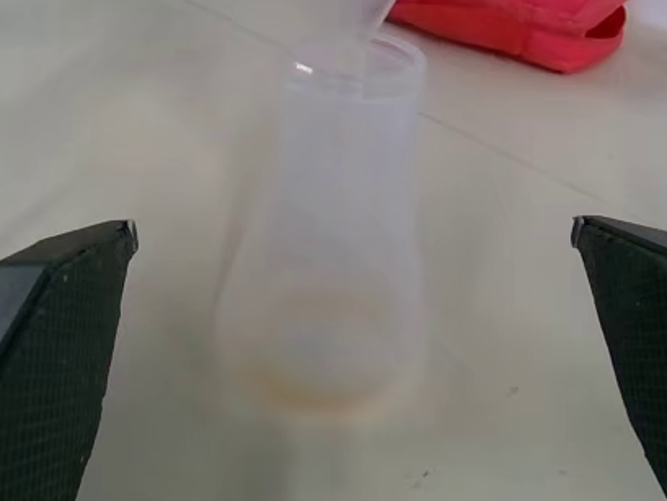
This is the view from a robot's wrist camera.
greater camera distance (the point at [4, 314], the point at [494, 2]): The point at [494, 2].
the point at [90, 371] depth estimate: 8.1 centimeters.
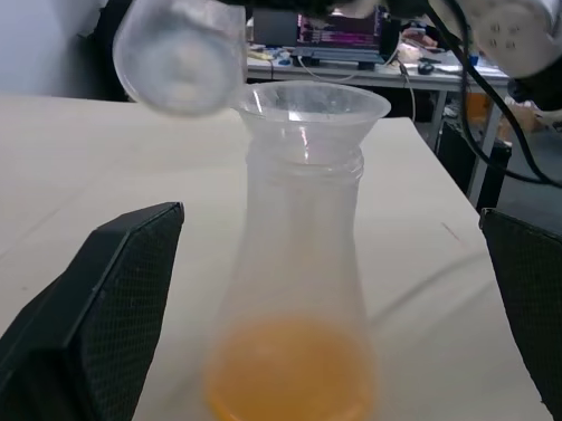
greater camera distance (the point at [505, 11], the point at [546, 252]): The point at [505, 11].
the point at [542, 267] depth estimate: 7.4 centimeters.
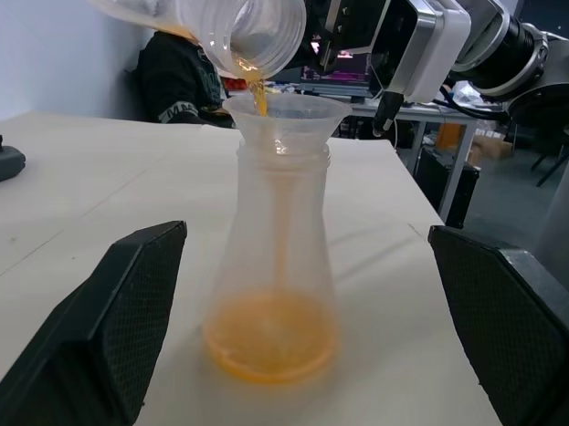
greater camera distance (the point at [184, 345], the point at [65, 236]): The point at [65, 236].
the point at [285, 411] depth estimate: 18.0 centimeters.
